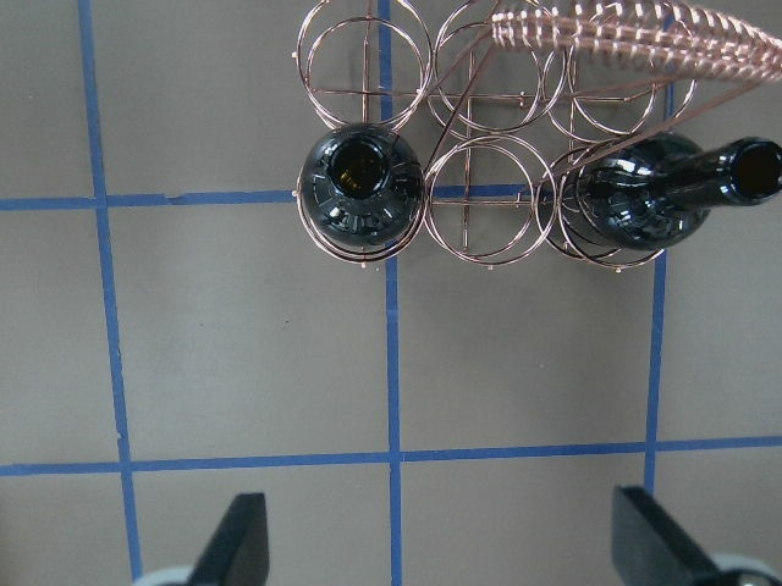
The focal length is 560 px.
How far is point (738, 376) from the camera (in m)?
0.516
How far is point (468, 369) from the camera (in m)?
0.508
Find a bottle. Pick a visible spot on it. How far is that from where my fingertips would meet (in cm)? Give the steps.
Where the fingertips would meet: at (436, 501), depth ≈ 16.0 cm
Bottle: at (362, 176), depth ≈ 23.2 cm
Forward = object depth − fingertip depth = 23.2 − 16.0 = 7.2 cm
Right of the fingertips ≈ -2.6 cm
Down from the fingertips ≈ -10.6 cm
Total distance = √(forward² + right² + down²) = √(7.2² + (-2.6)² + (-10.6)²) = 13.1 cm
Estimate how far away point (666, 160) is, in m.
0.303
